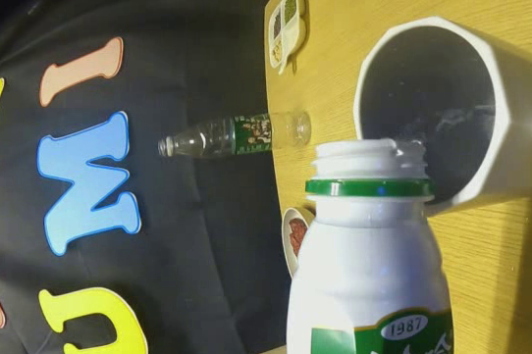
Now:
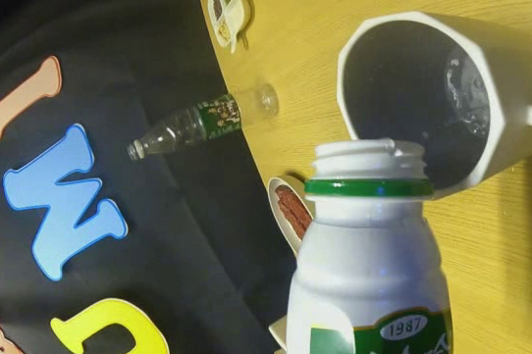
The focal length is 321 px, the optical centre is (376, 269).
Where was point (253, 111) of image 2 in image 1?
[286, 135]
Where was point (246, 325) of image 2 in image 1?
[231, 350]
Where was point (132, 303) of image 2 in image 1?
[123, 299]
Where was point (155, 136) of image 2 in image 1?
[187, 138]
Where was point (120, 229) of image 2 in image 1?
[133, 225]
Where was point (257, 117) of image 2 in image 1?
[288, 142]
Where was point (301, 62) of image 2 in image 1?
[339, 94]
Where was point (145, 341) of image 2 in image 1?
[126, 339]
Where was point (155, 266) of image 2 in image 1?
[156, 270]
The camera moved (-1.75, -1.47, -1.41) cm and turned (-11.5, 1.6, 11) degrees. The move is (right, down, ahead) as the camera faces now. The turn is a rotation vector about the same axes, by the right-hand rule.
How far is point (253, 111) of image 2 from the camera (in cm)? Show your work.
Same point in image 1: (286, 135)
Lens distortion: too large to triangulate
Depth ≈ 36.9 cm
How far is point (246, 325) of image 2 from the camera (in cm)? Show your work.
Same point in image 1: (231, 350)
Lens distortion: too large to triangulate
Depth ≈ 80.9 cm
